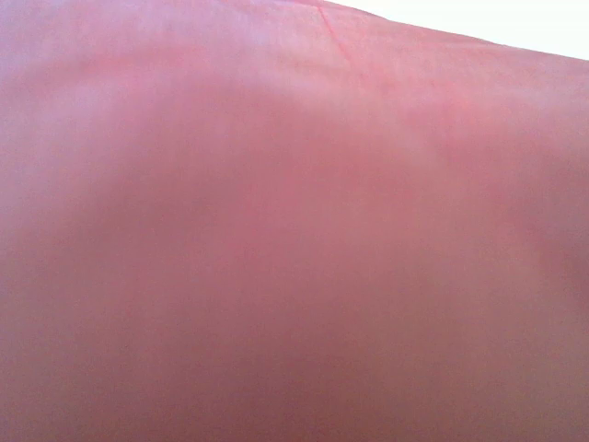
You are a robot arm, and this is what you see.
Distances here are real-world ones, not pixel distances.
### Give me the direct distance from the point at (289,396) to the point at (436,376). A rough figure will do.
~1 cm

### Is the separation between the point at (451,420) and the camera under 5.3 cm?
yes

